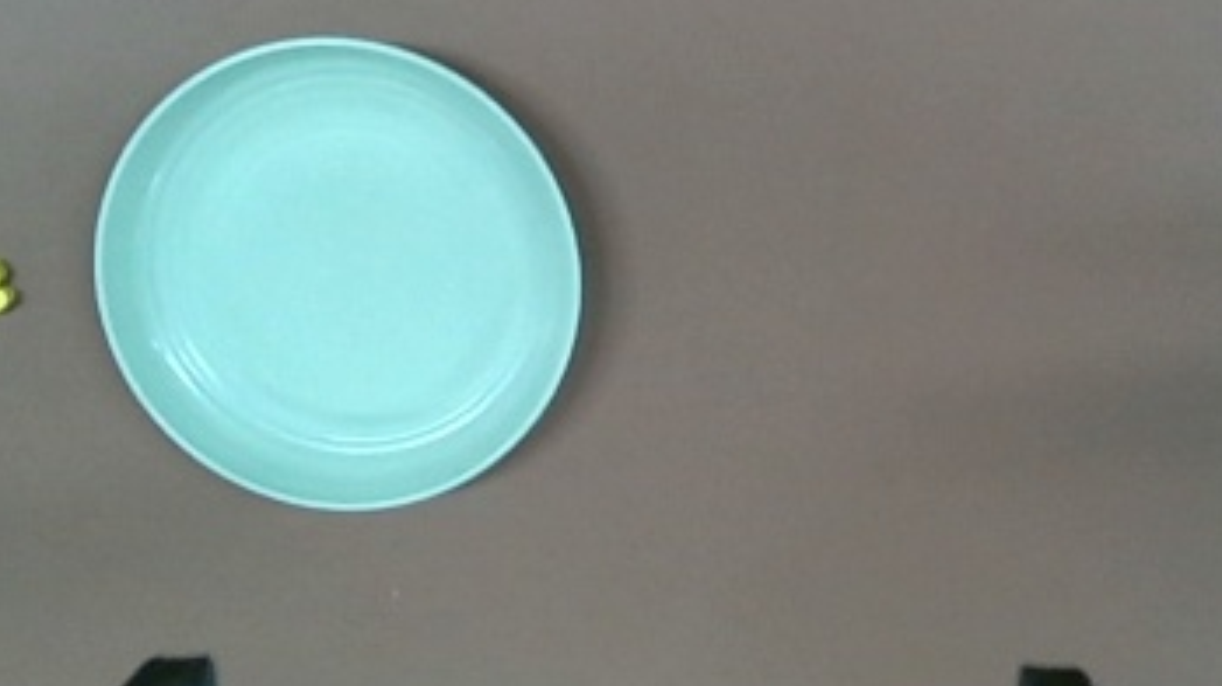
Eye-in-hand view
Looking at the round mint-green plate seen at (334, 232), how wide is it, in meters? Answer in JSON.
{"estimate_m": 0.198}

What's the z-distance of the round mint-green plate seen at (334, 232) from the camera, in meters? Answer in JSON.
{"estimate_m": 0.571}

